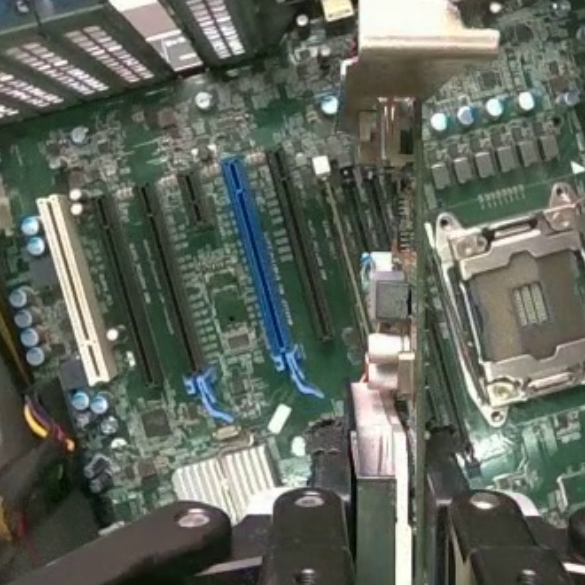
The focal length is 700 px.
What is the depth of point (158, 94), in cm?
31.8
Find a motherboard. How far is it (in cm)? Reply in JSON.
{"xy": [204, 224], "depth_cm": 31.5}
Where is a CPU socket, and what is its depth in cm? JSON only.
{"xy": [527, 295], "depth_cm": 32.3}
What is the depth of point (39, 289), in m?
0.32
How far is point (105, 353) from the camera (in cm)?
30.9
